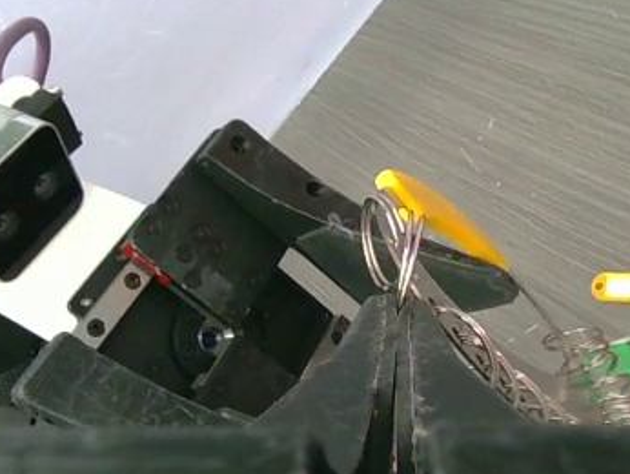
[INFO] the spot at <536, 64> to the spot at <386, 93> straight line (mm): 162
[INFO] the spot at <332, 336> range from camera (mm): 291
[INFO] measured depth of the spot at <572, 126> (mm): 578
